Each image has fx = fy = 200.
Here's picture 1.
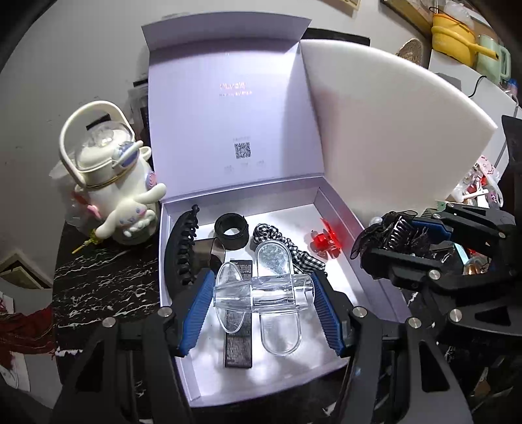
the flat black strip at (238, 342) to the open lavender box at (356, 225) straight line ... 7.2 inches.
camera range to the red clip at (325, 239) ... 9.5 inches.
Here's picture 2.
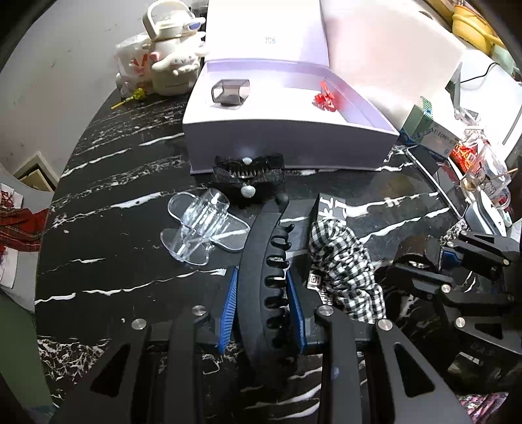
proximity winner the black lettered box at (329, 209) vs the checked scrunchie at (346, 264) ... The checked scrunchie.
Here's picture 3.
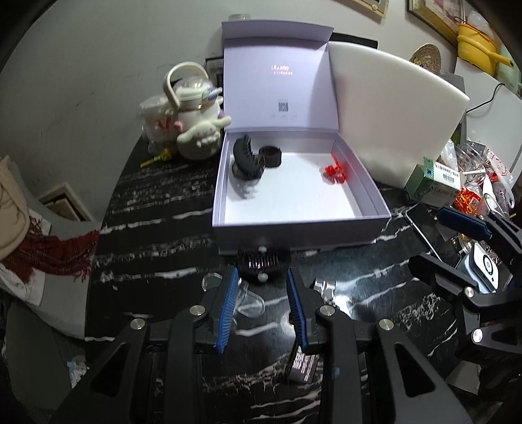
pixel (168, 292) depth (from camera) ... 8.6 inches.
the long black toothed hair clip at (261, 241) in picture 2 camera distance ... 4.7 inches.
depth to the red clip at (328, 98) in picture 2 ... 10.4 inches.
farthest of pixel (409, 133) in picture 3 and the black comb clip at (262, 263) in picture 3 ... Pixel (409, 133) in picture 3.
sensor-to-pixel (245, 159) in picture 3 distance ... 11.3 inches.
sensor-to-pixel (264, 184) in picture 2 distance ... 6.2 inches.
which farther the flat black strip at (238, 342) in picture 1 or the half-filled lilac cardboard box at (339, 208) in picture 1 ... The half-filled lilac cardboard box.
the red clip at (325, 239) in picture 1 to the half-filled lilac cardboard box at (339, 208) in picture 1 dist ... 1.8 inches.
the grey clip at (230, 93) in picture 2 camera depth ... 9.2 inches.
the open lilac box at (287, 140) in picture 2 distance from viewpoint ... 6.7 inches.
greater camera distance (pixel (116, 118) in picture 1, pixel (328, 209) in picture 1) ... Pixel (328, 209) in picture 1.
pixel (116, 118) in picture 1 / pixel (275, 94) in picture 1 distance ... 8.1 inches.
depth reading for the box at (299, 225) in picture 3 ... 8.6 inches.
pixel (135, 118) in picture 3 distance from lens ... 18.7 inches.
